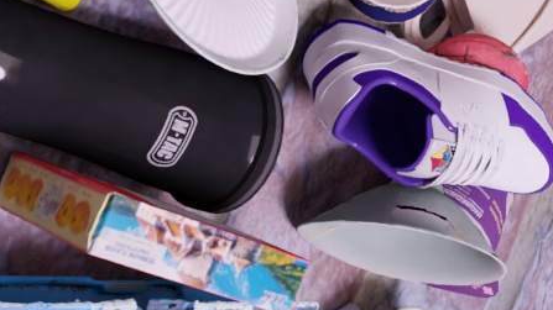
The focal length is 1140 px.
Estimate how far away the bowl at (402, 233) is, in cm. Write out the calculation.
Opposite edges: (298, 227), (505, 271)
Actual size ≈ 17.4 cm
Size in pixels = sqrt((505 - 298)^2 + (271 - 227)^2) = 212 px
Depth = focal length * actual size / size in pixels = 1140 * 17.4 / 212 = 93.6 cm
